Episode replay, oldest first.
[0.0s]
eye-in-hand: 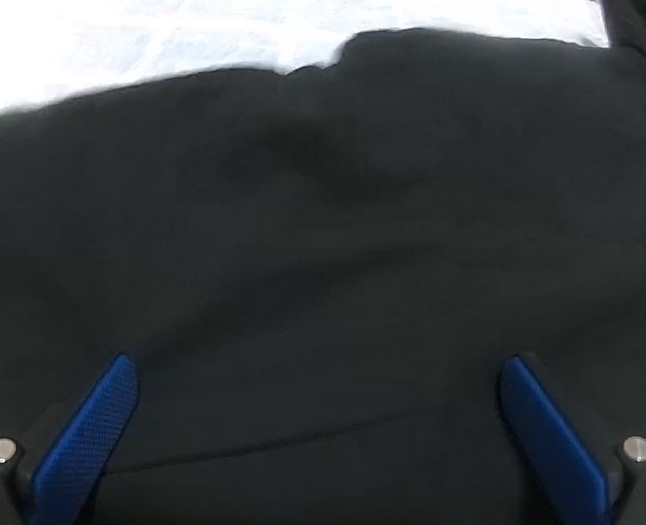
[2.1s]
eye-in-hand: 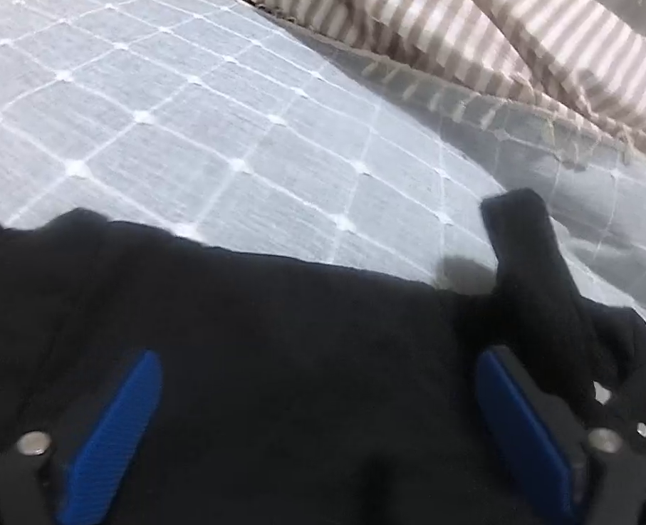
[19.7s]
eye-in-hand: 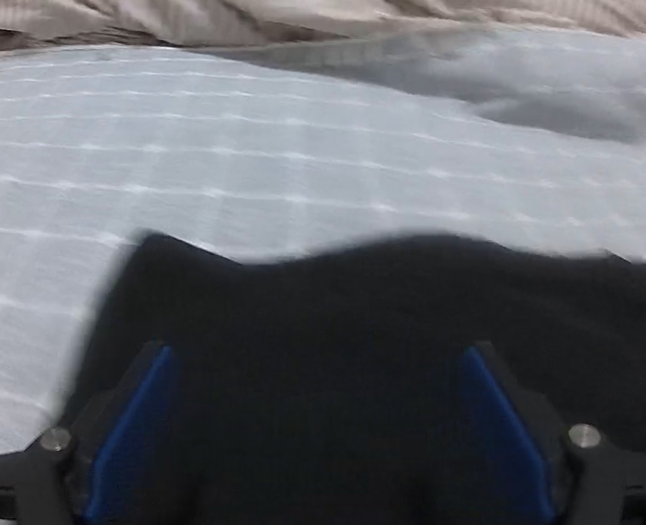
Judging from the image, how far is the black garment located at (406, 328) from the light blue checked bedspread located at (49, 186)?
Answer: 30.6 cm
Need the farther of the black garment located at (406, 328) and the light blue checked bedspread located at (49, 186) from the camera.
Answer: the light blue checked bedspread
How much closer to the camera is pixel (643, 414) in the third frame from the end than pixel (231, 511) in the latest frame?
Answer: 4.0 cm
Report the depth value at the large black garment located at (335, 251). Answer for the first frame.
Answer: 13.0 cm
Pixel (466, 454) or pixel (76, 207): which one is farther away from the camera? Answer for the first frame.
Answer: pixel (76, 207)
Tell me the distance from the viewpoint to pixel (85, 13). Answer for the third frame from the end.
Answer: 19.9 cm
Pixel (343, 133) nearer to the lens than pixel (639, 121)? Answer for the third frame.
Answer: yes
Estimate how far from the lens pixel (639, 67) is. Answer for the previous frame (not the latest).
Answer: 40.0 cm
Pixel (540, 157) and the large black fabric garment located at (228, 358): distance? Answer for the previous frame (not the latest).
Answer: 38.8 cm
